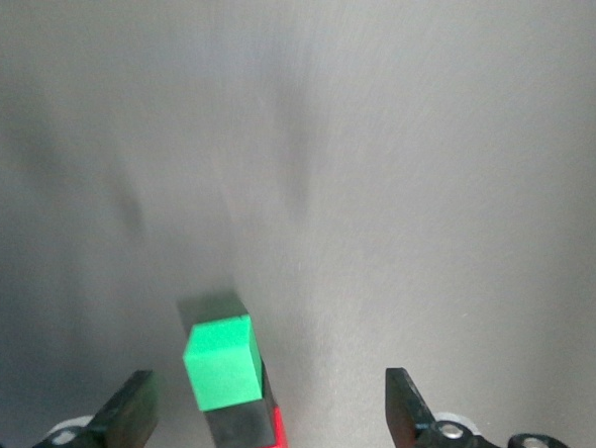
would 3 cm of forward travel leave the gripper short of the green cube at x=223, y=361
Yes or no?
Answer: yes
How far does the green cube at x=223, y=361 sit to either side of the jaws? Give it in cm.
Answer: 2.8 cm to the left
